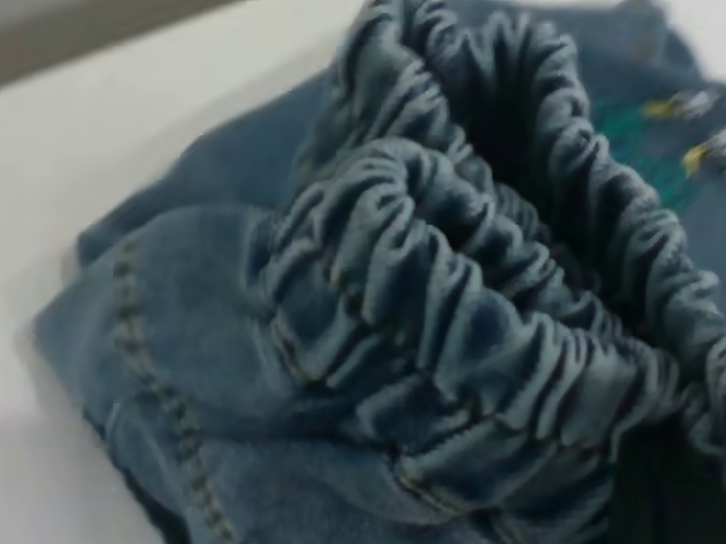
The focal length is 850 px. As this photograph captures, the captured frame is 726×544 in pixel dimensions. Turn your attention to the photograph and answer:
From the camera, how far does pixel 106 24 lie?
0.327 meters

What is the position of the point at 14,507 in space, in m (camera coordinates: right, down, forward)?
(-0.103, 0.070, 0.257)

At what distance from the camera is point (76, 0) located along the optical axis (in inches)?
12.94

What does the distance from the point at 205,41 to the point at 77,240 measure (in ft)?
0.309

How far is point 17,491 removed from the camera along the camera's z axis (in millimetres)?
258

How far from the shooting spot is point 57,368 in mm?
270

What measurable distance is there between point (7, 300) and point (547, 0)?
0.281 m

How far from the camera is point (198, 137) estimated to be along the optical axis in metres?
0.314

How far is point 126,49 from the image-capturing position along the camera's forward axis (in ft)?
1.038

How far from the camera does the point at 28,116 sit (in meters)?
0.294

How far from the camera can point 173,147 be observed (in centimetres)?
31.0

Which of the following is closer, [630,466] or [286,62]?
[630,466]

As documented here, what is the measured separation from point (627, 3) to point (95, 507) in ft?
1.127

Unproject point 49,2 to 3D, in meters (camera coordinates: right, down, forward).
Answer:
(-0.116, -0.100, 0.327)

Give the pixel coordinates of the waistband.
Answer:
(494, 318)

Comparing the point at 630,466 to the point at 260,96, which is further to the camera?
the point at 260,96

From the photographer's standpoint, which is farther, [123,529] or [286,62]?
[286,62]
